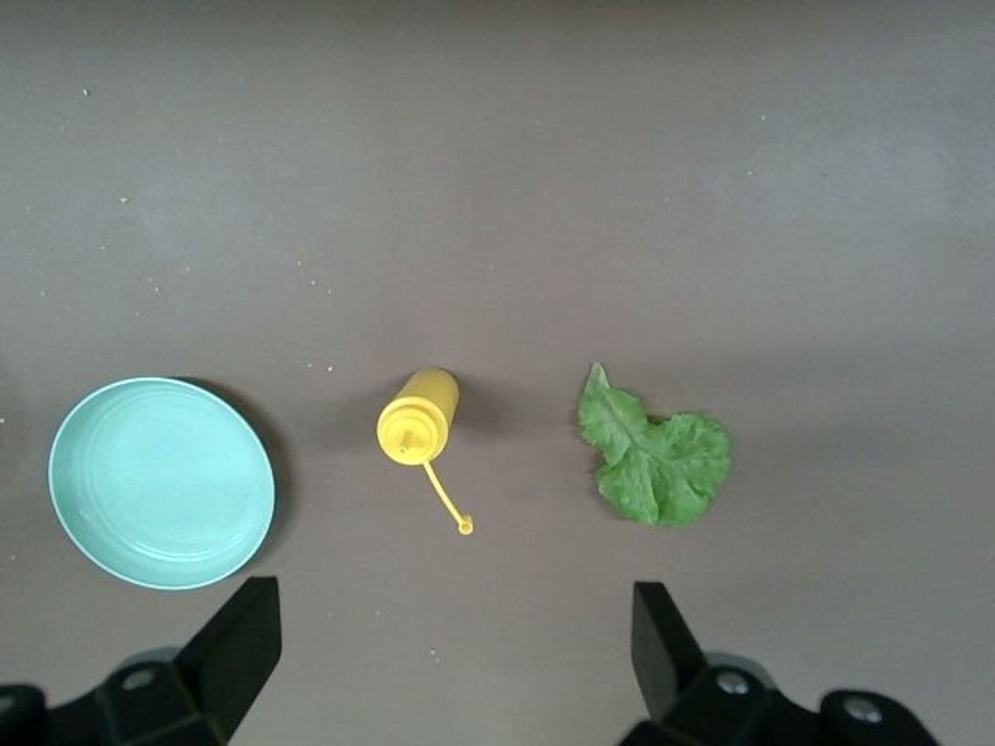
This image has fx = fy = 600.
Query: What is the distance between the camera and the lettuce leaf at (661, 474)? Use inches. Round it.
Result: 22
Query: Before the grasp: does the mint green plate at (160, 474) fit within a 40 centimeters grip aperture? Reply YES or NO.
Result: YES.
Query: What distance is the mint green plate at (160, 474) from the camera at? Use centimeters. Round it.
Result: 55
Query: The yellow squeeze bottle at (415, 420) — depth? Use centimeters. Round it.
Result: 39
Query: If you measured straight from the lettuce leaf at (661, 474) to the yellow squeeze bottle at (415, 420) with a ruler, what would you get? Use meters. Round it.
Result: 0.26
